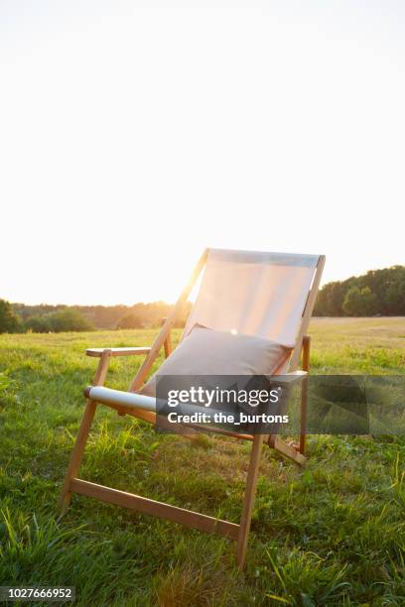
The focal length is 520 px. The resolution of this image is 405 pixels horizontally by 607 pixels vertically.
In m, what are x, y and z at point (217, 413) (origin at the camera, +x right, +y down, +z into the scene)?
(0.06, 0.43, 2.06)

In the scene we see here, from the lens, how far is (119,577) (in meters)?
1.87

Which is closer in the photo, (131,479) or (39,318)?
(131,479)

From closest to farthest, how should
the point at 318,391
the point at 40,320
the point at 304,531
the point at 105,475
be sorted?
the point at 304,531 → the point at 105,475 → the point at 318,391 → the point at 40,320

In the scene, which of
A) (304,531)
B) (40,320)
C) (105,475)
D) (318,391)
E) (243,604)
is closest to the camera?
(243,604)

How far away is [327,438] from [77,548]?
1803 millimetres

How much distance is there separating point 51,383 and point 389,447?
2.63 metres

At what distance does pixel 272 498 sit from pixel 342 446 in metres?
0.82

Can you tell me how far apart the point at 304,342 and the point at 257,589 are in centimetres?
130

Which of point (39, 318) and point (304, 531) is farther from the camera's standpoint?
point (39, 318)

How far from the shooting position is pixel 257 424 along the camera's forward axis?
2.01m

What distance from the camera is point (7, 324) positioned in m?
23.8

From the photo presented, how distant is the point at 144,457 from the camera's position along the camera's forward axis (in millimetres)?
2904

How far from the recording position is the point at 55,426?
3297 mm

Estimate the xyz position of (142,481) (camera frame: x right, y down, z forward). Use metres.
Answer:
(-0.30, 0.89, 2.61)

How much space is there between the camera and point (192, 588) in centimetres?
181

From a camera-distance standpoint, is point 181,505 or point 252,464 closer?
point 252,464

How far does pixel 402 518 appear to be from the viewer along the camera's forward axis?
2.29 meters

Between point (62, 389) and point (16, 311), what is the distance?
2283 cm

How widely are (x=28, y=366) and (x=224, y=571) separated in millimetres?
3403

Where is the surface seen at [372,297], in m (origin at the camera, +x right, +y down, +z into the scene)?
(6.90, -0.26, 21.27)

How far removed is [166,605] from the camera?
5.68ft

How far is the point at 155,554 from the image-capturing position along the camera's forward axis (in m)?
2.04
